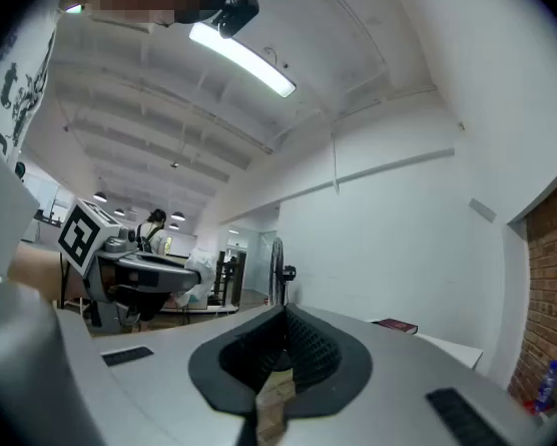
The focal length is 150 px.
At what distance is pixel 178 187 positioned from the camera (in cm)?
534.2

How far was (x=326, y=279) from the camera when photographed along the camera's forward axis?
1.643 metres

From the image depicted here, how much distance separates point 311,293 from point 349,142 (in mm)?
2047

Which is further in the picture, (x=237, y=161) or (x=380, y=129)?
(x=237, y=161)

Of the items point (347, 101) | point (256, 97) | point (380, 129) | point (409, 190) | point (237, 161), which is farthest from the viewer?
point (237, 161)

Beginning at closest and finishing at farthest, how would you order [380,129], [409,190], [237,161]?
[409,190]
[380,129]
[237,161]

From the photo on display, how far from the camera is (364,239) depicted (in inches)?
56.47

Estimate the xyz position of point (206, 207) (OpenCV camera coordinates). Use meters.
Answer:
(-3.539, -0.748, 7.089)

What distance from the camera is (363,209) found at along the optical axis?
152.2 cm

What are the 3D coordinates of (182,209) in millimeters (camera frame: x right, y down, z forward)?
(-4492, -620, 6458)

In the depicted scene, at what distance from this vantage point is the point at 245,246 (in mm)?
5105

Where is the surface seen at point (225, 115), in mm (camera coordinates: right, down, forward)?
(-1022, -2063, 2492)

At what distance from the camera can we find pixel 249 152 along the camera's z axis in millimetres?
3883

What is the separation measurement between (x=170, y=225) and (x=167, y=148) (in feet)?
11.521

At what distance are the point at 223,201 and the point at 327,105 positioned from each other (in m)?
4.336

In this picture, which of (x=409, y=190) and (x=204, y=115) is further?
(x=204, y=115)

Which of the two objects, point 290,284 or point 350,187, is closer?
point 350,187

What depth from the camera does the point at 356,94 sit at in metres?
1.732

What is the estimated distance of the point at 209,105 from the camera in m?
2.241

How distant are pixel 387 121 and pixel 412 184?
35.99 inches

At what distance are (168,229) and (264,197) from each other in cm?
551.9

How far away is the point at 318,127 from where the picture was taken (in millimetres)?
2381

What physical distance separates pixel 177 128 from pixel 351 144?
12.659 ft
